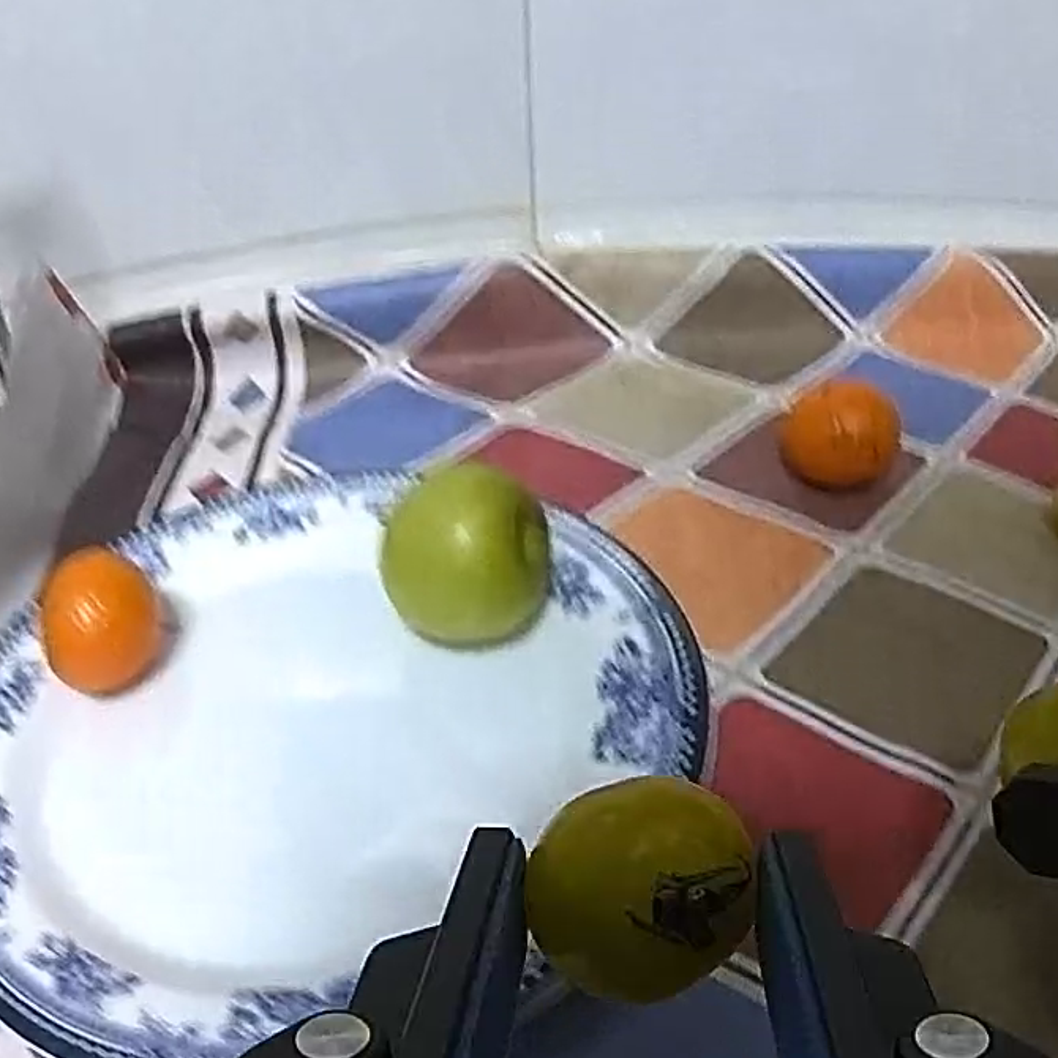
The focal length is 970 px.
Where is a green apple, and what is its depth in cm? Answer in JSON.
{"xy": [461, 553], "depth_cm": 25.0}
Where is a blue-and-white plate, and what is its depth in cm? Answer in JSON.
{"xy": [163, 874], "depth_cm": 21.0}
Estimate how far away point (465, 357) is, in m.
0.414
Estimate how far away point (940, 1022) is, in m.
0.079
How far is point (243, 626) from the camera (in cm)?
27.9
